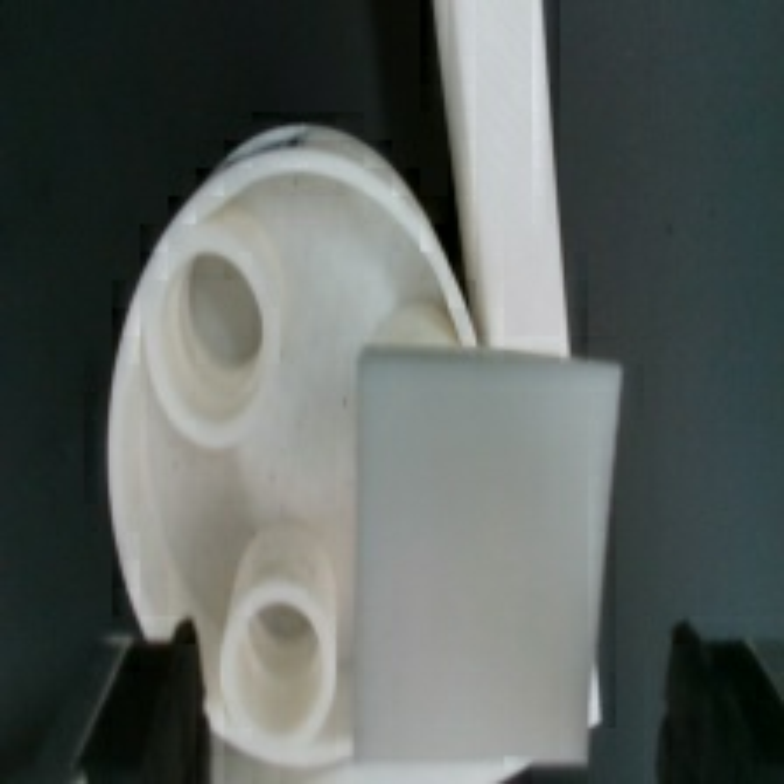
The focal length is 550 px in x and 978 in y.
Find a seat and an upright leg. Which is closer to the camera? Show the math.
Seat: pixel (229, 386), depth ~ 15.0 cm
Upright leg: pixel (491, 526), depth ~ 7.6 cm
Compare the depths: 7.6 < 15.0
Closer to the camera: upright leg
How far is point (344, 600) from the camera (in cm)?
17.3
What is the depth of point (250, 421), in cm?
13.9
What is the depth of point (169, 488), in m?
0.159
